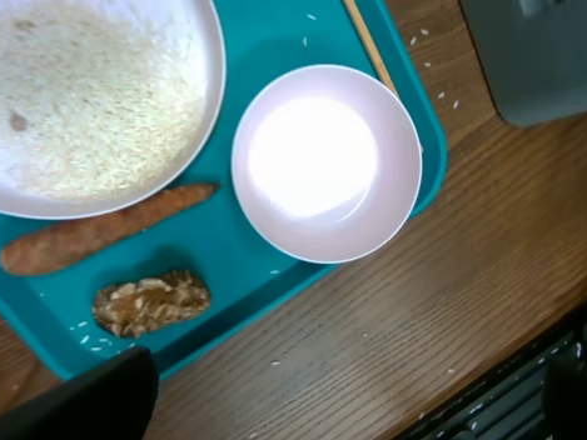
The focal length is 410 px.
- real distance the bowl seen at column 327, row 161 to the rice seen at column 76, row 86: 6.2 in.
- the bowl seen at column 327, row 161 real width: 4.7 in.
